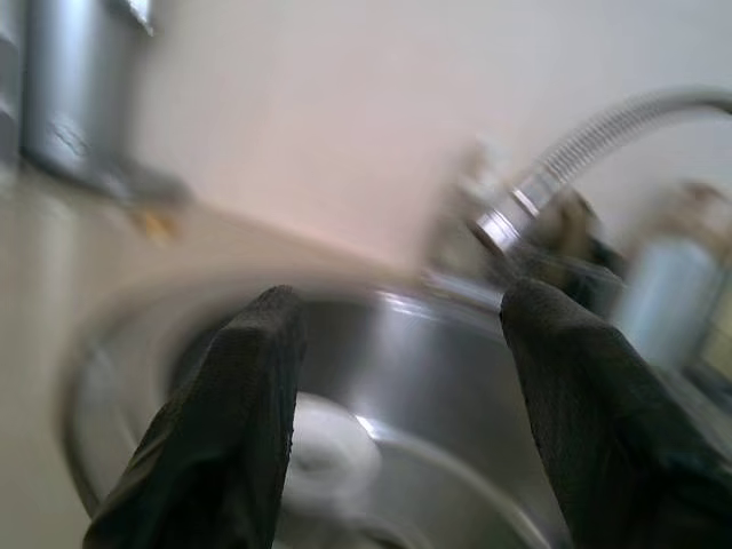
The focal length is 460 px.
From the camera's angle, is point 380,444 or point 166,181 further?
point 166,181

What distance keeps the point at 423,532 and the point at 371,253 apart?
0.348m

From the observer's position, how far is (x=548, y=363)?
79 millimetres

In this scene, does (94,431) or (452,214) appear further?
(452,214)

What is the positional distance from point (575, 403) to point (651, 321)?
18.96 inches

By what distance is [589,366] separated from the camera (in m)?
0.066

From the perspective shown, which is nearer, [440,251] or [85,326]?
[85,326]

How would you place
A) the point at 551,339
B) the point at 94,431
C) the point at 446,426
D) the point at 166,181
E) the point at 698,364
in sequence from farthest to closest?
the point at 166,181
the point at 446,426
the point at 698,364
the point at 94,431
the point at 551,339

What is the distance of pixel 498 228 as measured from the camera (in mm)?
317

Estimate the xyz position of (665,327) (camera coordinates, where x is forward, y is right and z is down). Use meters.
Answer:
(0.468, 0.302, 0.060)

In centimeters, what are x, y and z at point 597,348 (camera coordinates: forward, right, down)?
(6.9, 3.5, 1.2)

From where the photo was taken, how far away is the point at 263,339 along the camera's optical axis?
7.2cm

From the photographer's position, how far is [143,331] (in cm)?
31.5

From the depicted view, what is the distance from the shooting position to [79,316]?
314 mm

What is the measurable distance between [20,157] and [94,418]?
1.819ft

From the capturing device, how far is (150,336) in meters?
0.309

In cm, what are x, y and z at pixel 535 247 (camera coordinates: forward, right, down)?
(49.5, 18.0, -2.2)

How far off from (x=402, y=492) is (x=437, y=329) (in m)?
0.166

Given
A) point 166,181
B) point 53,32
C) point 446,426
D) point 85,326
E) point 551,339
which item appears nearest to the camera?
point 551,339

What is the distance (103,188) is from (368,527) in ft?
1.705

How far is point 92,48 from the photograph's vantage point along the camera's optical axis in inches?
24.80

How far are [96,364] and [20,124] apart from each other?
1.684 feet

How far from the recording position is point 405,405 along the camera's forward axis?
0.503 m
